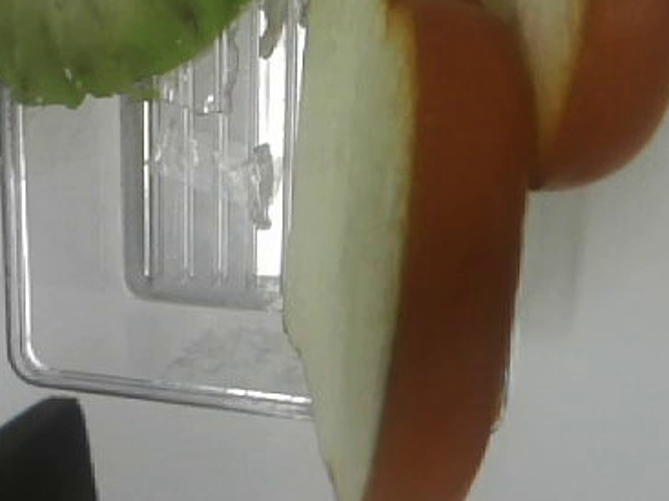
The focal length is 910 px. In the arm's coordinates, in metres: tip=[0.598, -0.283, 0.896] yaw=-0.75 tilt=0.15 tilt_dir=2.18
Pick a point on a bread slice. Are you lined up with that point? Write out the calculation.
Bread slice: at (414, 153)
Going straight down, the gripper lands at: (434, 349)
Gap right in the image ≈ -0.004 m
Gap up in the image ≈ 0.032 m
Image right, in the arm's axes = (cos(yaw), sin(yaw)) = (cos(-0.75), sin(-0.75)) = (0.732, -0.682)
Image up, in the arm's axes = (-sin(yaw), cos(yaw)) = (0.682, 0.732)
Move = gap right × image right + gap up × image up = -0.004 × (0.732, -0.682) + 0.032 × (0.682, 0.732) = (0.019, 0.026) m
Goal = tip + move = (0.598, -0.283) + (0.019, 0.026) = (0.617, -0.257) m
Length of the move = √(0.019² + 0.026²) = 0.032 m
Lined up (within 0.02 m)? 0.032 ≥ 0.02, so no
